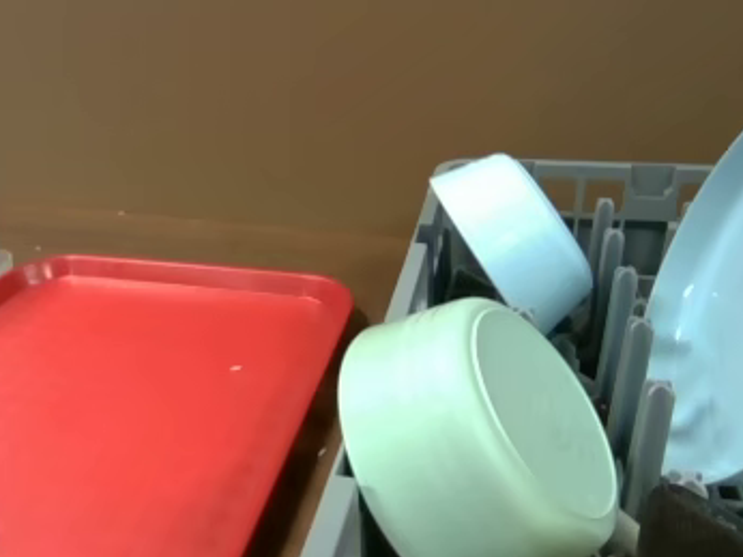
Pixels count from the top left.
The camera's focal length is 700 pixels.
Question: How far to the side of the end effector does the mint bowl at pixel <475, 446> lie?
a. right 2 inches
b. left 2 inches
Answer: a

Question: The mint bowl at pixel <475, 446> — how far ahead of the fingertips along the approach axis?
a. 3 inches
b. 4 inches
Answer: b

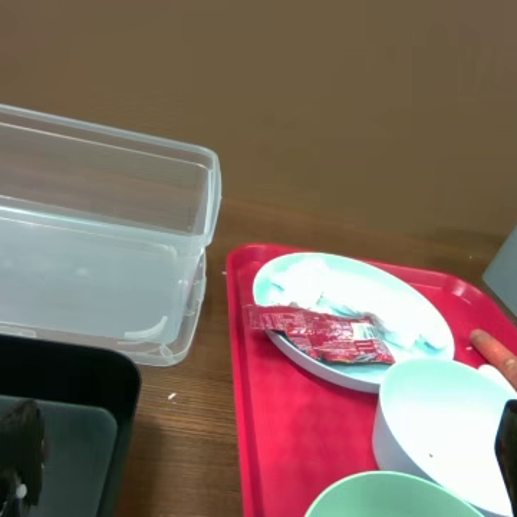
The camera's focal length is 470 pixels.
Question: How far to the side of the end effector does the tub at pixel <2, 216> lie?
a. left 6 inches
b. right 6 inches
Answer: a

Question: The tub at pixel <2, 216> — how far ahead of the fingertips along the approach axis?
a. 12 inches
b. 7 inches
c. 2 inches
d. 4 inches
Answer: b

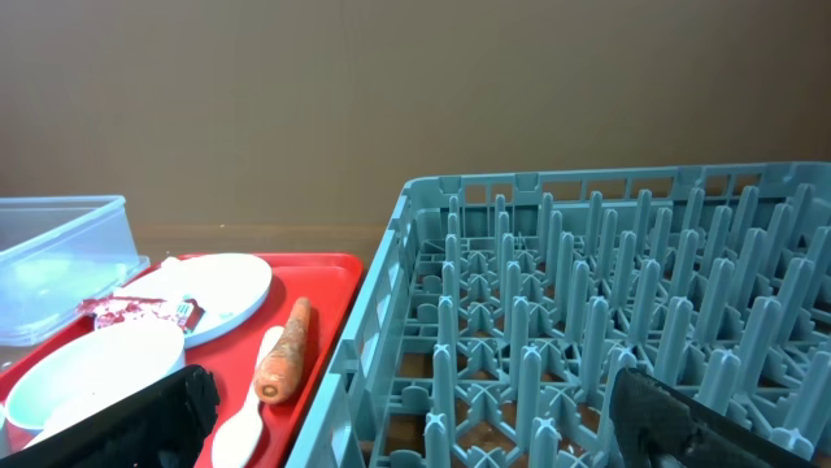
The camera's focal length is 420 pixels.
Question: How far to the side of the end effector does the carrot at pixel <287, 345> lie?
a. right 4 inches
b. left 4 inches
Answer: b

Question: The spoon at pixel <247, 403> — how far ahead of the fingertips along the approach axis?
a. 13 inches
b. 4 inches
c. 7 inches
Answer: c

